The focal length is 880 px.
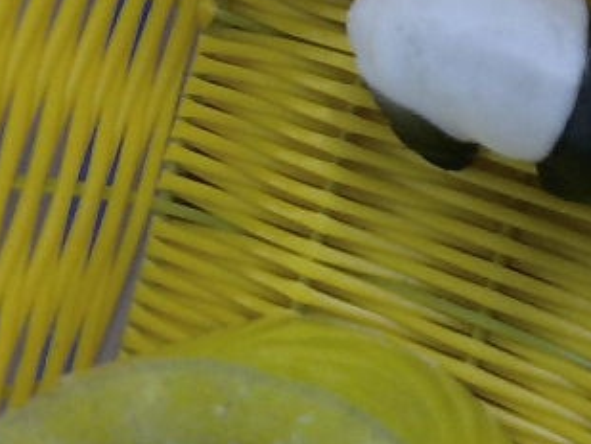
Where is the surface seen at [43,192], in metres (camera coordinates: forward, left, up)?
(0.193, 0.052, 0.007)

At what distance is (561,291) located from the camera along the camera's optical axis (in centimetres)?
17.8

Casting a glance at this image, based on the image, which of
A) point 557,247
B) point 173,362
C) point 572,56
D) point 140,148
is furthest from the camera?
point 140,148

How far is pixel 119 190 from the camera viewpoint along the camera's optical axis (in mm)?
205

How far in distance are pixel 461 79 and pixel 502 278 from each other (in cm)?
5.7

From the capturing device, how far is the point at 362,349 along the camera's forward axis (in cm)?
17.7

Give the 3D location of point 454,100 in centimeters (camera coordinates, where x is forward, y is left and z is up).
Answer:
(14.4, -2.6, 2.0)

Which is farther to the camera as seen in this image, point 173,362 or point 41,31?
point 41,31

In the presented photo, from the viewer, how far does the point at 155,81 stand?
20.2 cm

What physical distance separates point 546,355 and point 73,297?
4.09 inches

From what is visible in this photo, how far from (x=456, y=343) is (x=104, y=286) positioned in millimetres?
81

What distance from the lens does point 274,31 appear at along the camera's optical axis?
202mm

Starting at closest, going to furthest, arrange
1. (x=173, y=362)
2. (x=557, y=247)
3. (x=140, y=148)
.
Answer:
(x=173, y=362)
(x=557, y=247)
(x=140, y=148)

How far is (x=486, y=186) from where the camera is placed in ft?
0.601

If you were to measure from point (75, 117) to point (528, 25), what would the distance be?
10.1cm

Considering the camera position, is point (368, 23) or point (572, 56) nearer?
point (572, 56)

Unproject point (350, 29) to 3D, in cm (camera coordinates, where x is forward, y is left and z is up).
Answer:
(16.2, -1.0, 3.6)

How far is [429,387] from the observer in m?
0.173

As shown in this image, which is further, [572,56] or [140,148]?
[140,148]

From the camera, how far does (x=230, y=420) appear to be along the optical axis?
0.480ft

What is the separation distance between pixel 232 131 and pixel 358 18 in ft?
0.184

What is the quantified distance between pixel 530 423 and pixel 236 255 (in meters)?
0.075

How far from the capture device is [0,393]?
0.655 feet
